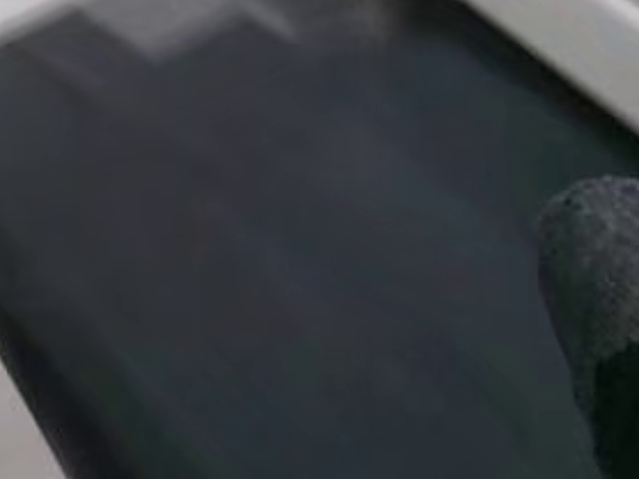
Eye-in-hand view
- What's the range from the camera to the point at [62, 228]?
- The distance between the lens and the point at [62, 228] is 28.3 cm.
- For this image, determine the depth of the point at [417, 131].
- Relative to the camera, the point at [417, 131] sits at a depth of 29.7 cm.
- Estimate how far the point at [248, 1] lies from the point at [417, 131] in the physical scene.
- Measured in 3D, the distance from the point at [417, 131] to the point at [248, 1] is 11.5 cm.
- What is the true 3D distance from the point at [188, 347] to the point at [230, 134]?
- The point at [188, 347] and the point at [230, 134] sit about 8.9 cm from each other.
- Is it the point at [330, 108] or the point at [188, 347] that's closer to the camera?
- Measured from the camera, the closer of the point at [330, 108] and the point at [188, 347] is the point at [188, 347].
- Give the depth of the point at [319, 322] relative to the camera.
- The distance from the camera to the point at [319, 322] is 24.7 cm.
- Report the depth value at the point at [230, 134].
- The point at [230, 134] appears at a camera distance of 30.7 cm.
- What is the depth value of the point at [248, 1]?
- The depth of the point at [248, 1] is 37.3 cm.
